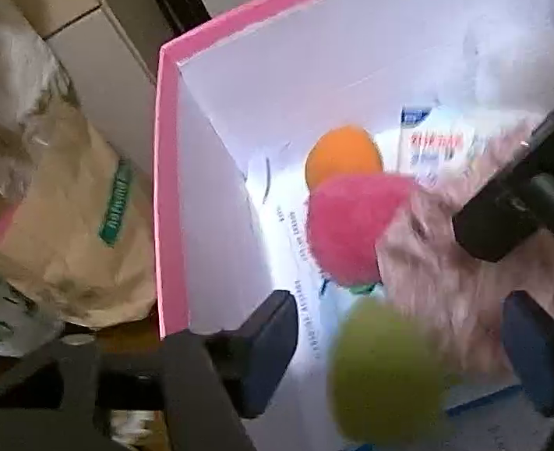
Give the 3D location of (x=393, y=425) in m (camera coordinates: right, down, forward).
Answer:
(0.037, 0.068, 0.187)

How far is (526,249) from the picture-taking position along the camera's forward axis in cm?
17.0

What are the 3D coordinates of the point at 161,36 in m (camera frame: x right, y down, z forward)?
(-0.248, -0.379, 1.141)

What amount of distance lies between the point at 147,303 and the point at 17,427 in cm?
96.5

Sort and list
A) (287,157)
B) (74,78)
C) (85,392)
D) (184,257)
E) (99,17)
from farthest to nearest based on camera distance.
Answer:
(74,78)
(99,17)
(287,157)
(184,257)
(85,392)

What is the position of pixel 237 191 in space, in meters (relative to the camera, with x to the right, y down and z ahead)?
(-0.020, -0.017, 0.293)

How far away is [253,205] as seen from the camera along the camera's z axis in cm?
31.7

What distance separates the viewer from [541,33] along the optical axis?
270 millimetres

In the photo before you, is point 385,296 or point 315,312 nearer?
point 385,296

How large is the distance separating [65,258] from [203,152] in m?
0.702

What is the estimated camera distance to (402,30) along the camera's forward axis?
0.268 metres

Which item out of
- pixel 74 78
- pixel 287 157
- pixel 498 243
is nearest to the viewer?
pixel 498 243

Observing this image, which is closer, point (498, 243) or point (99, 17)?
point (498, 243)

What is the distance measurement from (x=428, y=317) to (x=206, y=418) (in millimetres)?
131

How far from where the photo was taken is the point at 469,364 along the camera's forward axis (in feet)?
0.596

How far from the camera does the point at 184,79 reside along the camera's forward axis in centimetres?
27.4

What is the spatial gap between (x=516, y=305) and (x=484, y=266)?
2.24 inches

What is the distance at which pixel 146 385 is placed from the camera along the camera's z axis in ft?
0.310

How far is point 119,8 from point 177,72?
0.860 meters

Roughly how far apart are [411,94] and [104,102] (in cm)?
94.7

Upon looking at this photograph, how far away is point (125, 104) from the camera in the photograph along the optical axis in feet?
3.731

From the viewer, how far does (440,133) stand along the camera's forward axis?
254 millimetres

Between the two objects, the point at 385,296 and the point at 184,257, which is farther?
the point at 385,296
